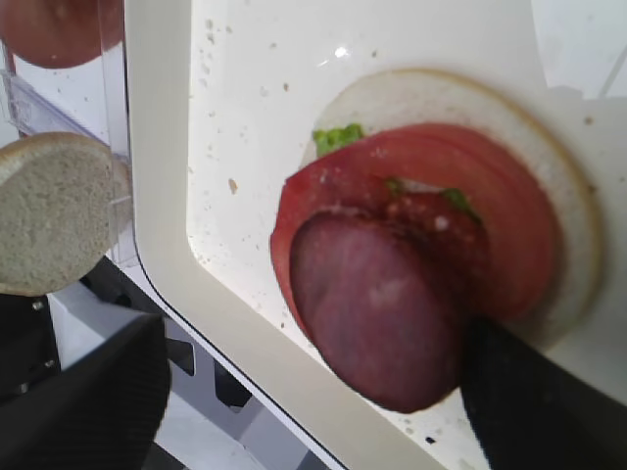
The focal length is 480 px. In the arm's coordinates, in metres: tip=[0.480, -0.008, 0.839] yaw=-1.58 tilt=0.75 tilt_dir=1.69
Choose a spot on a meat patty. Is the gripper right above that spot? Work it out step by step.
Meat patty: at (377, 313)
Spot straight below the gripper: (340, 333)
Gap right in the picture ≈ 0.010 m
Gap up in the picture ≈ 0.010 m
Picture right, in the arm's axes = (cos(yaw), sin(yaw)) = (cos(-1.58), sin(-1.58)) = (-0.009, -1.000)
Picture up, in the arm's axes = (-sin(yaw), cos(yaw)) = (1.000, -0.009)
Move = gap right * picture right + gap up * picture up = 0.010 * (-0.009, -1.000) + 0.010 * (1.000, -0.009) = (0.010, -0.010) m
Target = tip + move = (0.480, -0.008) + (0.010, -0.010) = (0.490, -0.018) m
Length of the move = sqrt(0.010^2 + (-0.010)^2) = 0.014 m
Lined up (within 0.02 m)? 0.014 < 0.02, so yes
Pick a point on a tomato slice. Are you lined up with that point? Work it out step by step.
Tomato slice: at (519, 201)
Spot straight below the gripper: (340, 333)
Gap right in the picture ≈ 0.029 m
Gap up in the picture ≈ 0.038 m
Picture right, in the arm's axes = (cos(yaw), sin(yaw)) = (cos(-1.58), sin(-1.58)) = (-0.009, -1.000)
Picture up, in the arm's axes = (-sin(yaw), cos(yaw)) = (1.000, -0.009)
Move = gap right * picture right + gap up * picture up = 0.029 * (-0.009, -1.000) + 0.038 * (1.000, -0.009) = (0.038, -0.029) m
Target = tip + move = (0.480, -0.008) + (0.038, -0.029) = (0.518, -0.037) m
Length of the move = sqrt(0.038^2 + (-0.029)^2) = 0.048 m
Lined up (within 0.02 m)? 0.048 >= 0.02, so no
